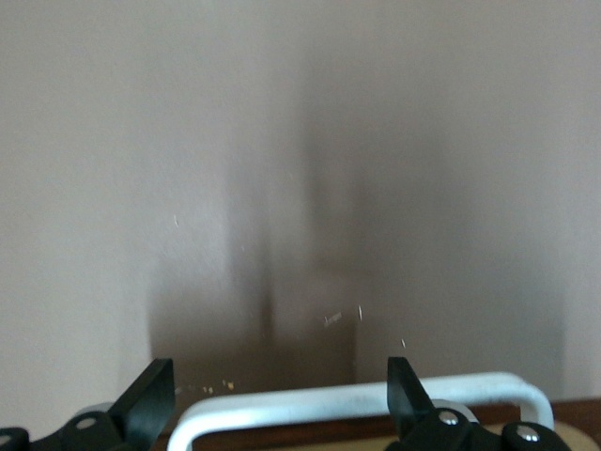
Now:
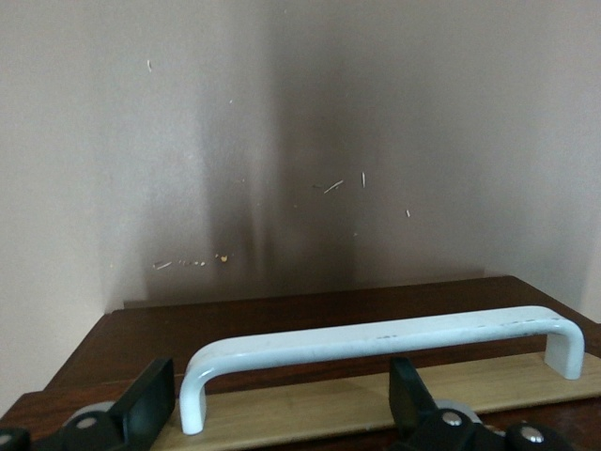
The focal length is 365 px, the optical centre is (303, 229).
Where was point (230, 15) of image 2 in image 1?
[246, 183]
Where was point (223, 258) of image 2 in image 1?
[230, 385]
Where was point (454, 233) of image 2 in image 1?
[450, 364]
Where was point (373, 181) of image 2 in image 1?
[370, 317]
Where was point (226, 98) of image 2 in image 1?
[240, 247]
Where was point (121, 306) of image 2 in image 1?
hidden
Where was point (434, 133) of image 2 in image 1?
[425, 274]
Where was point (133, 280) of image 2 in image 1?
hidden
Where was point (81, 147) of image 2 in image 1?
[114, 289]
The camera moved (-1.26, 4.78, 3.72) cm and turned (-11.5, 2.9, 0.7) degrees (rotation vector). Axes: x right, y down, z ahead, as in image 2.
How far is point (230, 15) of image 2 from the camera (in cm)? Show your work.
In image 1: (246, 183)
Lens distortion: small
Corrected for the turn = (246, 183) rotated by (11.5, -2.9, -0.7) degrees = (223, 106)
Disparity in y = 106 - 15 = 91 px
Pixels from centre = 106 - 229 = -123 px
Depth = (focal length · move down - pixels from centre · move ahead) / disparity = (365 · 4.78 - (-123) · 3.72) / 91 = (1744.7 - (-457.56)) / 91 = 2202.26 / 91 = 24.2 cm
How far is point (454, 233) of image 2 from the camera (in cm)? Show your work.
In image 1: (450, 364)
Lens distortion: small
Corrected for the turn = (450, 364) rotated by (11.5, -2.9, -0.7) degrees = (423, 282)
Disparity in y = 282 - 233 = 49 px
Pixels from centre = 282 - 229 = 53 px
Depth = (focal length · move down - pixels from centre · move ahead) / disparity = (365 · 4.78 - 53 · 3.72) / 49 = (1744.7 - 197.16) / 49 = 1547.54 / 49 = 31.6 cm
